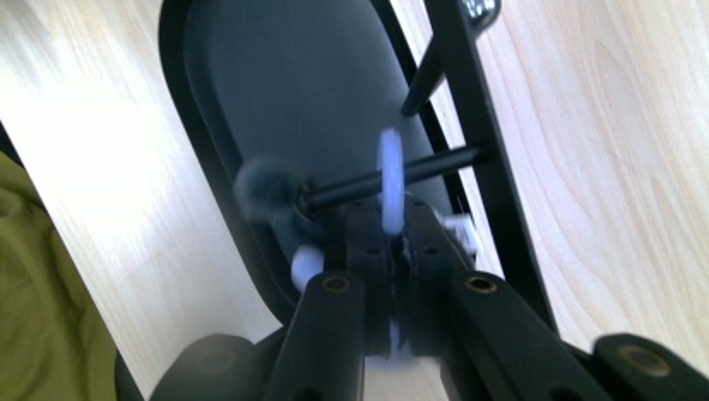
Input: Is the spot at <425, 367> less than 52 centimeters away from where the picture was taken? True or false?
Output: True
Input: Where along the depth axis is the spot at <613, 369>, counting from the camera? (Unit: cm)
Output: 5.4 centimeters from the camera.
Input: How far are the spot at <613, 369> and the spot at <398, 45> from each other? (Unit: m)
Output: I get 0.237 meters.
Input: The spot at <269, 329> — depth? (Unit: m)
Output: It's 0.287 meters away.
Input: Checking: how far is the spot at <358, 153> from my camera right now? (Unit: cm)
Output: Close to 26.5 centimeters.
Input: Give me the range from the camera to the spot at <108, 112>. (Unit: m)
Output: About 0.276 meters.
